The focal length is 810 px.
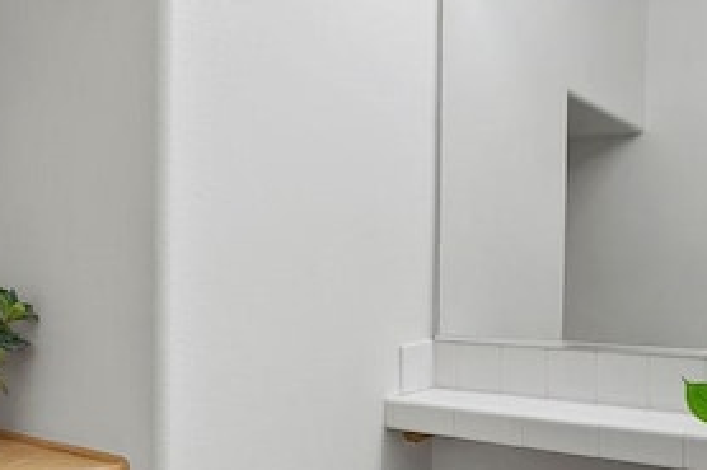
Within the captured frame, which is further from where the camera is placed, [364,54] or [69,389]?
[364,54]

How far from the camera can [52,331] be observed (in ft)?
4.79

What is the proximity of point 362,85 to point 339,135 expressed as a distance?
13 centimetres

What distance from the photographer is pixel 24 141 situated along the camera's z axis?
1.54 m

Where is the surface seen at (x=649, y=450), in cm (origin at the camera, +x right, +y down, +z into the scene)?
(52, 38, 134)

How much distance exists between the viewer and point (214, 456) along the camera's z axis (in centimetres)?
134

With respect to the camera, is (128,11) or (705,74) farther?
(705,74)

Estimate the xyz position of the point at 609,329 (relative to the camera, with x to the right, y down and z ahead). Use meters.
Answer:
(0.54, 0.20, 1.64)

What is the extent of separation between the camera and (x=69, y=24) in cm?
146

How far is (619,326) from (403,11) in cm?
82

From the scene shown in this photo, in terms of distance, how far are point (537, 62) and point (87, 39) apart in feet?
3.12

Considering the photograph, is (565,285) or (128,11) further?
(565,285)

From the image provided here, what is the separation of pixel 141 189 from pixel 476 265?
0.82 meters

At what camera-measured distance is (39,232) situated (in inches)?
58.7

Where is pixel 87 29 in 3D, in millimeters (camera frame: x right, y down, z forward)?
(-431, -334, 1425)

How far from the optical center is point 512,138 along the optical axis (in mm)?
1861

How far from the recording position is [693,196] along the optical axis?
5.25ft

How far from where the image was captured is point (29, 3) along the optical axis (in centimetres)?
154

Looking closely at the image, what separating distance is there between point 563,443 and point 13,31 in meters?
1.25

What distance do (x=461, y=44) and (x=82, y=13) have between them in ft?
2.73

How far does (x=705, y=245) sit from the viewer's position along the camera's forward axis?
1.57m
